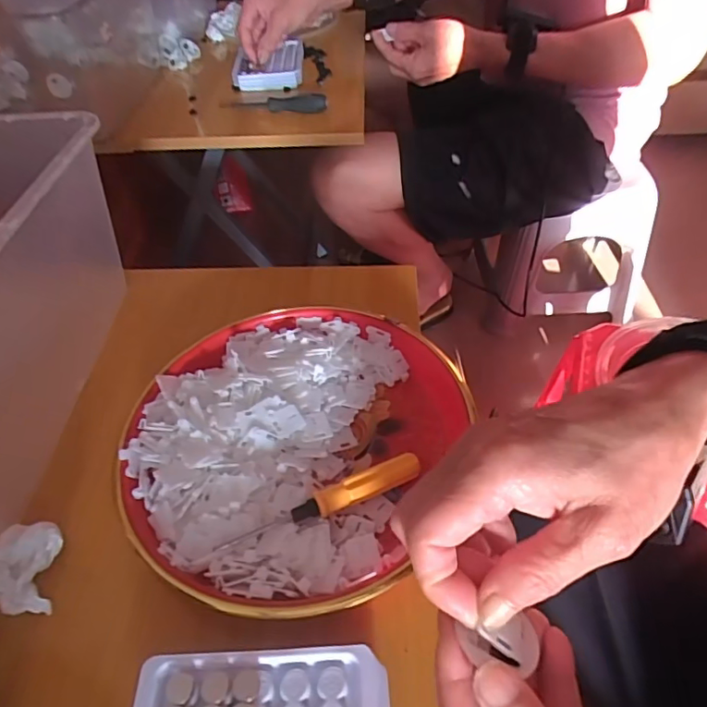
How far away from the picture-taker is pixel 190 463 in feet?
1.022

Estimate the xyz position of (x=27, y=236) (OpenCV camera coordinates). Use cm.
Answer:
(-26.1, -9.4, 42.8)

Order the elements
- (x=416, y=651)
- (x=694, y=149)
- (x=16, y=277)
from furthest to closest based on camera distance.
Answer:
(x=694, y=149) → (x=16, y=277) → (x=416, y=651)

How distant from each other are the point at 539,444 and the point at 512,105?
2.191ft

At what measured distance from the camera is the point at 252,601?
26.5 centimetres

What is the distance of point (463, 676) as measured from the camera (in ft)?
0.631

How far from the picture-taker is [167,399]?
352mm

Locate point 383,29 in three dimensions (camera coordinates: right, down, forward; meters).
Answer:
(0.037, -0.406, 0.658)

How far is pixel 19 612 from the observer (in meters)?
0.281

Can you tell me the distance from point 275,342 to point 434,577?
0.232m

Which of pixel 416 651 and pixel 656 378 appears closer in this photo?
pixel 656 378

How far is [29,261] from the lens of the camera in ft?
1.441

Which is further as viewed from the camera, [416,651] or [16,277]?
[16,277]

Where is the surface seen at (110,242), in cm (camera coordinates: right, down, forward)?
(-20.7, -9.4, 45.3)

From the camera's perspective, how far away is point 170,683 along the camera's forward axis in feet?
0.720

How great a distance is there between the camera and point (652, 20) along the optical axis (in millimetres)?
618

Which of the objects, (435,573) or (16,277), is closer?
(435,573)

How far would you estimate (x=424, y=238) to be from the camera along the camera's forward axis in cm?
87.1

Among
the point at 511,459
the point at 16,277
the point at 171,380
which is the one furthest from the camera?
the point at 16,277

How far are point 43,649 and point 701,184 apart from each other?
6.143 feet

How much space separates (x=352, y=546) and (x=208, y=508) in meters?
0.084

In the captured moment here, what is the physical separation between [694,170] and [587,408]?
1.704 metres

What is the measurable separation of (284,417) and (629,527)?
0.216m
